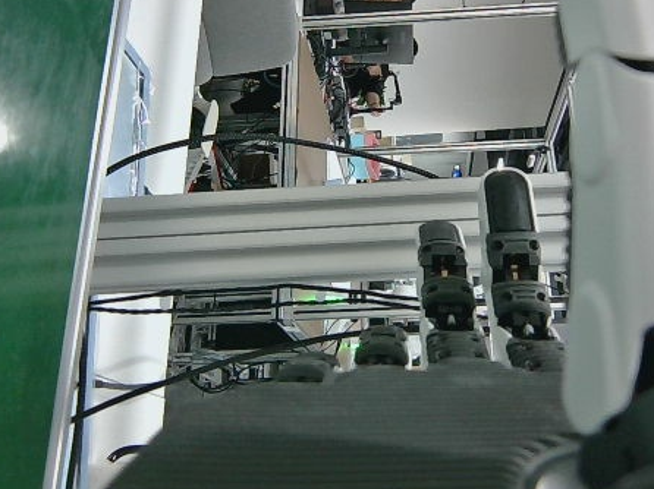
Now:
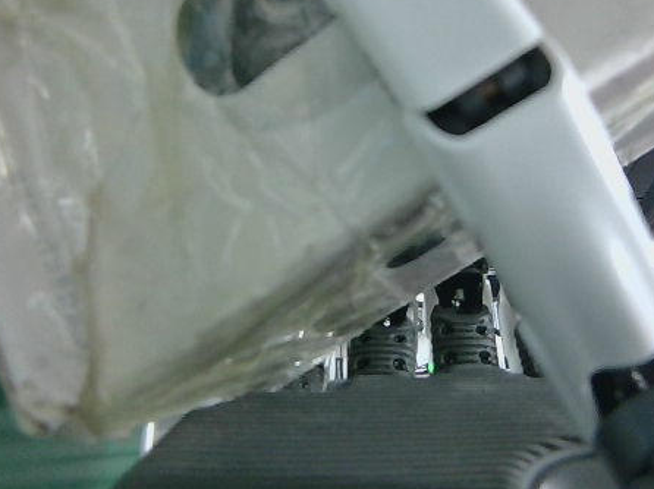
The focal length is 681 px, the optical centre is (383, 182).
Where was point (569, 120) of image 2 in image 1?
moved
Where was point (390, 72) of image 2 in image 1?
moved
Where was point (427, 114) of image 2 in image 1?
moved
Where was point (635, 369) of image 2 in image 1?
on the gripper
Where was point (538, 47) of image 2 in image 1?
moved
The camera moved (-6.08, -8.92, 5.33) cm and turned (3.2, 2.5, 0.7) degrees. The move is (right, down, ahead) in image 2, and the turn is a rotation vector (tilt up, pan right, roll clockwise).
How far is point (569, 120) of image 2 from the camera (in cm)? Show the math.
In image 1: it moved, so can't triangulate
Depth ≈ 8.0 cm
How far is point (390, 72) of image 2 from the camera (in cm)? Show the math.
In image 1: it moved, so can't triangulate
Depth ≈ 8.9 cm
